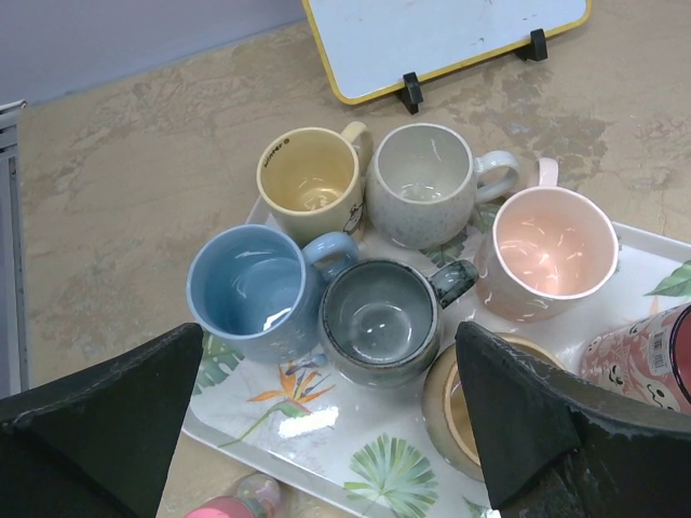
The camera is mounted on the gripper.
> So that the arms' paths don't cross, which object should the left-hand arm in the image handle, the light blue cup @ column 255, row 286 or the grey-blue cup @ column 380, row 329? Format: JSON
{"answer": "the light blue cup"}
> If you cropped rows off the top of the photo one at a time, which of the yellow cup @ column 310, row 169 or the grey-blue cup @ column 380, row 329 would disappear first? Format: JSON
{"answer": "the yellow cup"}
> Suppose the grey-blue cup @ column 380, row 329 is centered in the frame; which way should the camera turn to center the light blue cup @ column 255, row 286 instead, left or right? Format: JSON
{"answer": "left"}
